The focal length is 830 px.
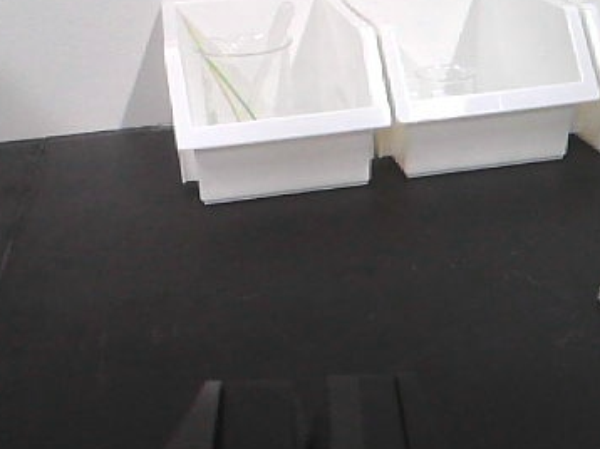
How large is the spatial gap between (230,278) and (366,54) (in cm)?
20.8

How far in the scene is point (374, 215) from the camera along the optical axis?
60.1 cm

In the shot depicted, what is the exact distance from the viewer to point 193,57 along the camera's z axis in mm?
642

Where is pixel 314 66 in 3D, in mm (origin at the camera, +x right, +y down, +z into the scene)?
(13, -145, 759)

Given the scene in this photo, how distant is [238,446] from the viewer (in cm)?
9.8

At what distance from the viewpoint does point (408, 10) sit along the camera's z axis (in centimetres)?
80.0

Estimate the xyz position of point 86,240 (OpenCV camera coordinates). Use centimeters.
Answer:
(-15.3, 1.2, 59.5)

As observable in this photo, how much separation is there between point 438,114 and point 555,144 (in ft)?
0.376

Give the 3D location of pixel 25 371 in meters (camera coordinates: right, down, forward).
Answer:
(-0.150, 0.080, 0.455)

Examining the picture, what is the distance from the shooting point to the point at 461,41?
0.817 m

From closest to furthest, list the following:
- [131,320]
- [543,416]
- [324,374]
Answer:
[543,416] → [324,374] → [131,320]

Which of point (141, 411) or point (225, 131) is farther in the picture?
point (225, 131)

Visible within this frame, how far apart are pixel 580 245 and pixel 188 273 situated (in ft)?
0.839

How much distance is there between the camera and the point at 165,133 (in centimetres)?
79.5

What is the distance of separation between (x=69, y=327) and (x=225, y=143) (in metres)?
0.174

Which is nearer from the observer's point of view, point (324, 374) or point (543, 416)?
point (543, 416)

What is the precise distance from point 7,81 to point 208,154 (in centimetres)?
28.2

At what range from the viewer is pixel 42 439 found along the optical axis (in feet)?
1.317

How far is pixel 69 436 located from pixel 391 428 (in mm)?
336

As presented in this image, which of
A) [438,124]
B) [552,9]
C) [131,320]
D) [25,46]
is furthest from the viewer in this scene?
[25,46]

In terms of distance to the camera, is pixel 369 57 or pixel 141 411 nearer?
pixel 141 411

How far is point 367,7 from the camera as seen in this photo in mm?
789

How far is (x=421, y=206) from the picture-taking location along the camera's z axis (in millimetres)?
607
